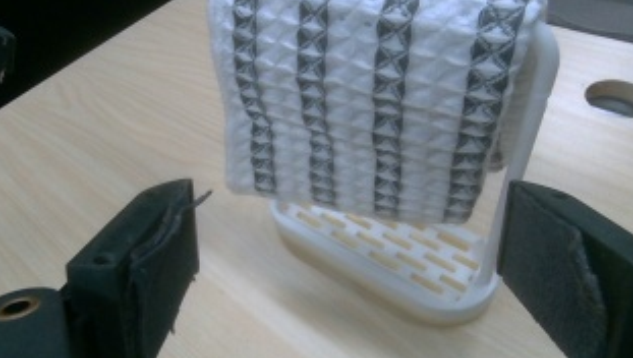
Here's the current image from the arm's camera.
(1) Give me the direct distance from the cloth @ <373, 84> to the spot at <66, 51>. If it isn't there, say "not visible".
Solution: 124.4 centimetres
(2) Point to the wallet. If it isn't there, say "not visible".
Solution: not visible
